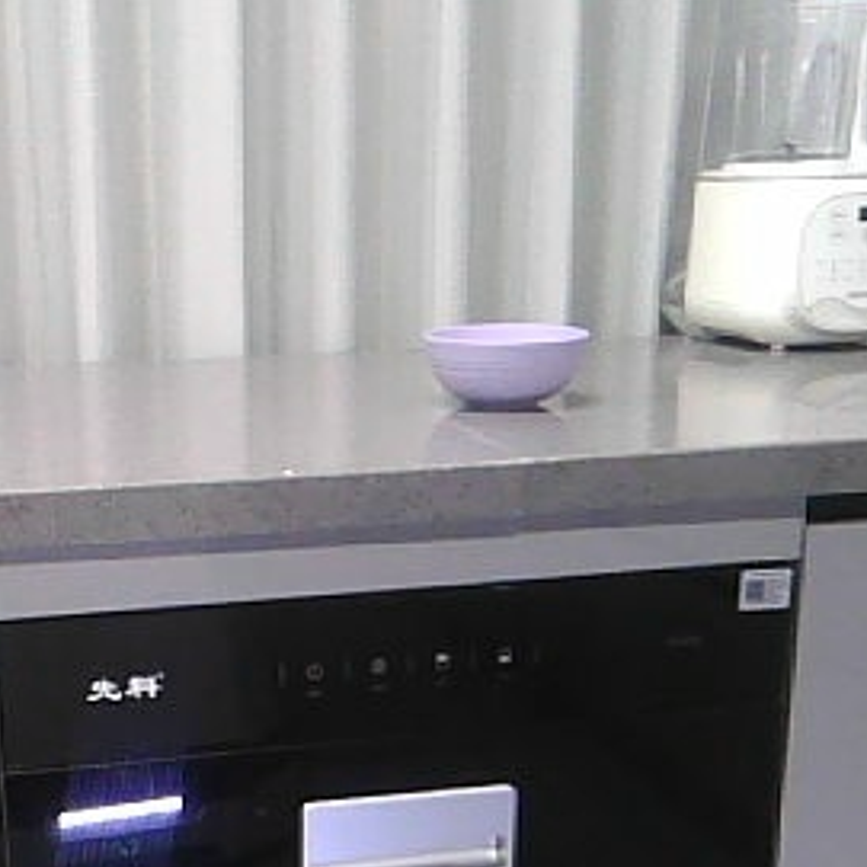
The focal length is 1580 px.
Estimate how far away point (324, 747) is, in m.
1.12
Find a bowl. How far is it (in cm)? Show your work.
Pixel: (491, 363)
Edge pixels: (433, 366), (577, 366)
Span in pixels = 577 - 433 = 144 px
Physical span ~ 11.7 cm
Depth = focal length * physical span / span in pixels = 1580 * 11.7 / 144 = 128.4 cm
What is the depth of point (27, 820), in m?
1.09
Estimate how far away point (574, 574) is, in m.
1.13
